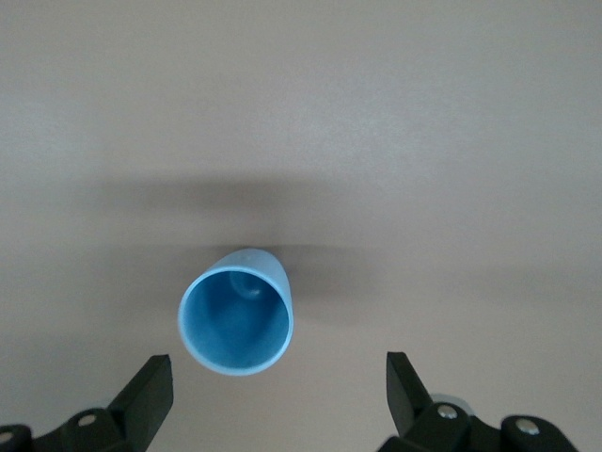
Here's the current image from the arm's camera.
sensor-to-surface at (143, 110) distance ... 32.1 centimetres
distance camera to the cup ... 31.5 centimetres
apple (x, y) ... no apple visible
